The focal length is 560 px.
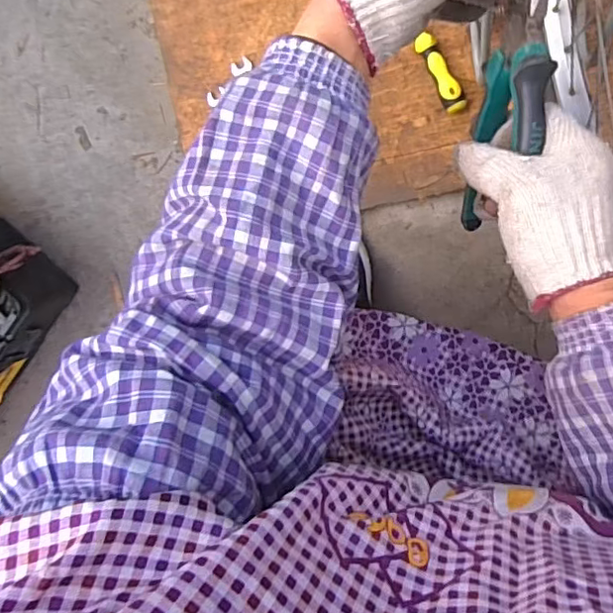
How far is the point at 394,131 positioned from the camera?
743mm

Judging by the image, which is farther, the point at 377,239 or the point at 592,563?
the point at 377,239

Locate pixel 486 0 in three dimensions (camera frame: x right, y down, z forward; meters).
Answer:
(0.130, -0.222, 0.386)

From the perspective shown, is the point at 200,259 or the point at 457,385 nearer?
the point at 200,259

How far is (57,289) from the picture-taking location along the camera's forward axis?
0.897 metres

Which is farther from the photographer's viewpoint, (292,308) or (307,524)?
(292,308)

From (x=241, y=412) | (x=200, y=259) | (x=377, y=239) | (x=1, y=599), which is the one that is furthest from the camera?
(x=377, y=239)

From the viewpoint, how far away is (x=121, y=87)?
0.837 metres

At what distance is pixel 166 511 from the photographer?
221 millimetres

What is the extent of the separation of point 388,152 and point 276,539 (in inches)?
24.19

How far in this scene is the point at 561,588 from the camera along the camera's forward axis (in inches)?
9.02

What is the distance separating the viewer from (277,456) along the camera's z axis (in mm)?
300

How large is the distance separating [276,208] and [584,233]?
18.1cm

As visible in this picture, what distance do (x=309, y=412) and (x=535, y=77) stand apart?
0.247 meters

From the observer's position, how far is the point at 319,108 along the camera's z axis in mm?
295

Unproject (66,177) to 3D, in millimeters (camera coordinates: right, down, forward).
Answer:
(-377, -206, 860)

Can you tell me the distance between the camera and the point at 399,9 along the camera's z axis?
0.318m

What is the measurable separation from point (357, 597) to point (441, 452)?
0.744 feet

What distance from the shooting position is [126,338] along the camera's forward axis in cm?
27.5

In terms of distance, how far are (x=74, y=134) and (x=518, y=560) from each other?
85.6cm

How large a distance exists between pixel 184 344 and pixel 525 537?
7.33 inches

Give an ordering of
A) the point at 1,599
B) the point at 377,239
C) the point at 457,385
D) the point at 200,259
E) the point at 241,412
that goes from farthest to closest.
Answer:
1. the point at 377,239
2. the point at 457,385
3. the point at 200,259
4. the point at 241,412
5. the point at 1,599

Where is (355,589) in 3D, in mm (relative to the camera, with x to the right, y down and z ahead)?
(19, 112, 236)
